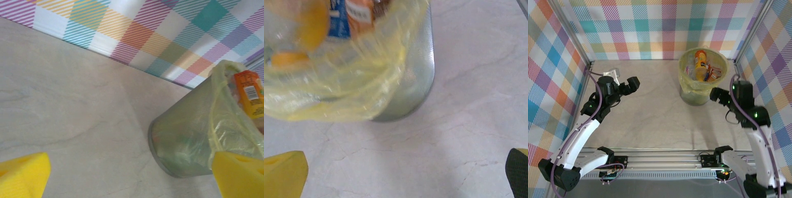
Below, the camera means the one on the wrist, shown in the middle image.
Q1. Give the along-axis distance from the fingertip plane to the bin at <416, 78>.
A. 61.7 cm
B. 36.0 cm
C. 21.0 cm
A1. C

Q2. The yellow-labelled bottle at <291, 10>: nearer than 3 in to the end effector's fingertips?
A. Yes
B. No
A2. B

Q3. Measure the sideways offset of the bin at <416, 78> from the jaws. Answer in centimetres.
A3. right 1.7 cm

